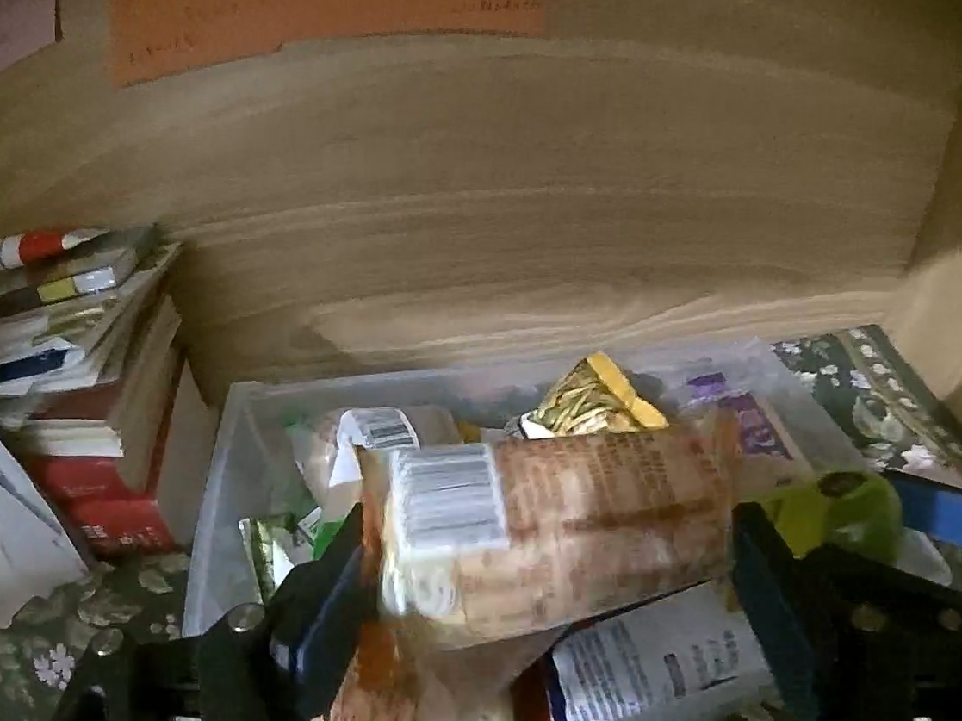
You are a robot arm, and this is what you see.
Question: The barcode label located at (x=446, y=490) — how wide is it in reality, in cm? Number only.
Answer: 1.9

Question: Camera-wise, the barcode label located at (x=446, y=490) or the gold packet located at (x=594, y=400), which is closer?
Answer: barcode label

